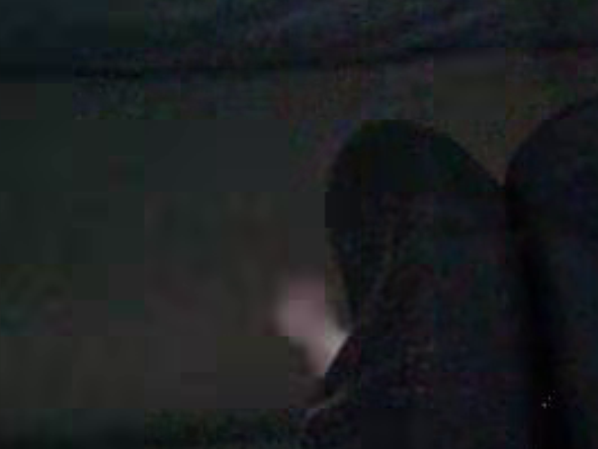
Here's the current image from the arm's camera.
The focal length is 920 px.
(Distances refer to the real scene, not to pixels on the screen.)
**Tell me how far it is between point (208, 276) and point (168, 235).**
3.7 cm

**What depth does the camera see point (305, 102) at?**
59.4 cm

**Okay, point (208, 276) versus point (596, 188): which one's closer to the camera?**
Point (596, 188)

